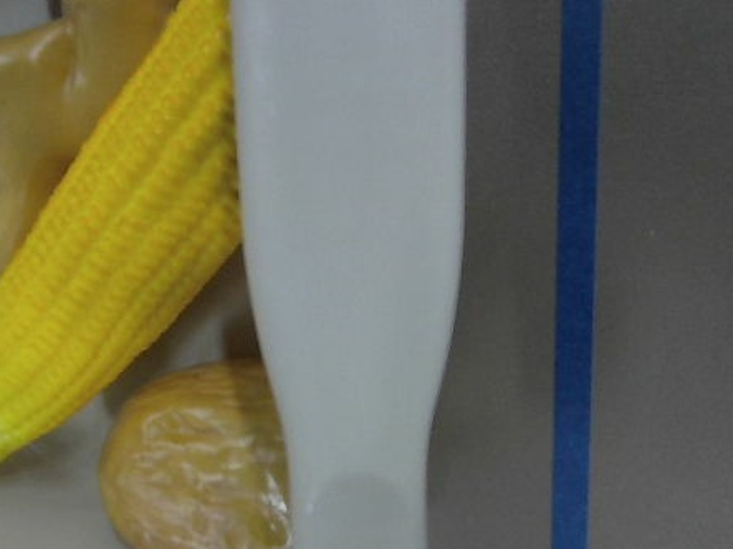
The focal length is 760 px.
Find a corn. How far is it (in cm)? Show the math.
Pixel: (139, 225)
Endpoints: (53, 196), (198, 288)
Apparent size = sqrt((198 - 53)^2 + (288 - 196)^2) = 172 px
Actual size: about 4.6 cm
Distance from the camera = focal length * actual size / apparent size = 760 * 4.6 / 172 = 20.3 cm
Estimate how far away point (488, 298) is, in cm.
22.0
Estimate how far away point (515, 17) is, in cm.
20.6
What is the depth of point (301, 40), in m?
0.110
